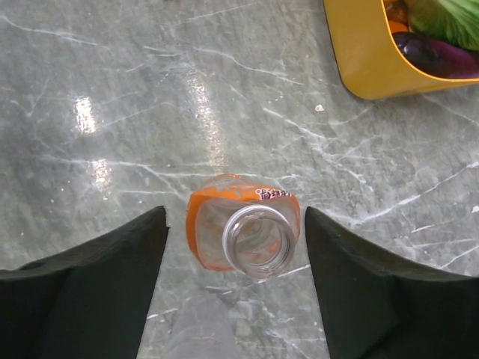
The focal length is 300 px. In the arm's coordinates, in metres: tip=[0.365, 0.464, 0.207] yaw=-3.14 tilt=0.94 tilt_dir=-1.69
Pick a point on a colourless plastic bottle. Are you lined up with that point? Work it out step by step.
Colourless plastic bottle: at (243, 224)
Going straight down, the gripper lands at: (234, 214)
Gap right in the picture ≈ 0.001 m
Gap up in the picture ≈ -0.003 m
Picture right, in the arm's axes = (cos(yaw), sin(yaw)) = (cos(-3.14), sin(-3.14)) = (-1.000, -0.002)
Picture up, in the arm's axes = (-sin(yaw), cos(yaw)) = (0.002, -1.000)
Move = gap right × picture right + gap up × picture up = 0.001 × (-1.000, -0.002) + (-0.003) × (0.002, -1.000) = (-0.001, 0.003) m
New position = tip + move = (0.365, 0.464) + (-0.001, 0.003) = (0.364, 0.467) m
Distance to move = √((-0.001)² + 0.003²) = 0.003 m
Lined up (within 0.02 m)? 0.003 < 0.02, so yes
